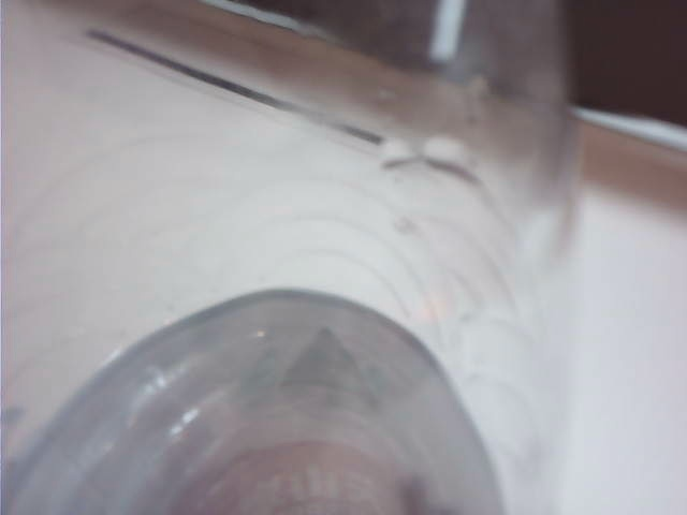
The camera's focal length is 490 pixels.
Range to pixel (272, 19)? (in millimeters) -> 529 millimeters
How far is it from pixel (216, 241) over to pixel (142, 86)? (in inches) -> 8.0 inches
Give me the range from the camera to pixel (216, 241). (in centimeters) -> 30.6 centimeters
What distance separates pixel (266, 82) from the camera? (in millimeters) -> 445 millimeters
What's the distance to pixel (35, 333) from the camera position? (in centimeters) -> 25.5 centimeters
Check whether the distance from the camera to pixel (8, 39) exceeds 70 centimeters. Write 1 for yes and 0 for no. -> 0
